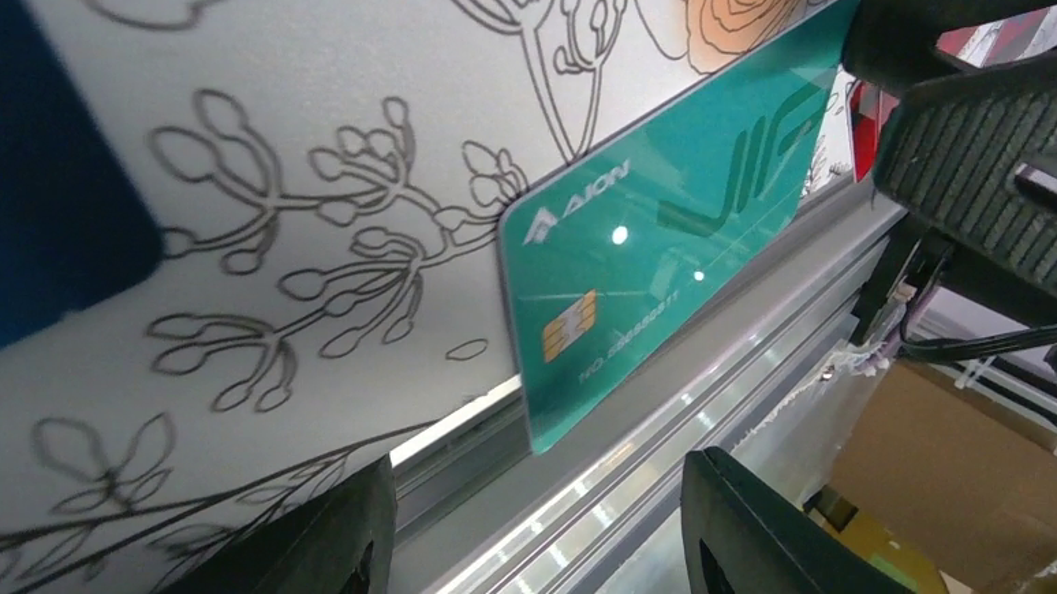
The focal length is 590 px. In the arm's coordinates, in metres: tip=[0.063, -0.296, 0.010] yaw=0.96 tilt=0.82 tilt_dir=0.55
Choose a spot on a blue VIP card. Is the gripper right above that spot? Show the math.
Blue VIP card: at (55, 238)
Going straight down, the gripper lands at: (518, 456)
Gap right in the picture ≈ -0.035 m
Gap up in the picture ≈ 0.067 m
Picture right, in the arm's axes = (cos(yaw), sin(yaw)) = (cos(0.96), sin(0.96)) = (0.574, 0.819)
Picture up, in the arm's axes = (-sin(yaw), cos(yaw)) = (-0.819, 0.574)
Move = gap right * picture right + gap up * picture up = -0.035 * (0.574, 0.819) + 0.067 * (-0.819, 0.574) = (-0.075, 0.010) m
Target = tip + move = (0.063, -0.296) + (-0.075, 0.010) = (-0.012, -0.286) m
Distance to move = sqrt((-0.075)^2 + 0.010^2) = 0.076 m
Lined up (within 0.02 m)? 0.076 >= 0.02, so no
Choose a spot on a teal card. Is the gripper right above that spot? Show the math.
Teal card: at (630, 238)
Going straight down, the gripper lands at: (518, 456)
Gap right in the picture ≈ 0.024 m
Gap up in the picture ≈ 0.033 m
Picture right, in the arm's axes = (cos(yaw), sin(yaw)) = (cos(0.96), sin(0.96)) = (0.574, 0.819)
Picture up, in the arm's axes = (-sin(yaw), cos(yaw)) = (-0.819, 0.574)
Move = gap right * picture right + gap up * picture up = 0.024 * (0.574, 0.819) + 0.033 * (-0.819, 0.574) = (-0.013, 0.039) m
Target = tip + move = (0.063, -0.296) + (-0.013, 0.039) = (0.050, -0.257) m
Distance to move = sqrt((-0.013)^2 + 0.039^2) = 0.041 m
Lined up (within 0.02 m)? 0.041 >= 0.02, so no
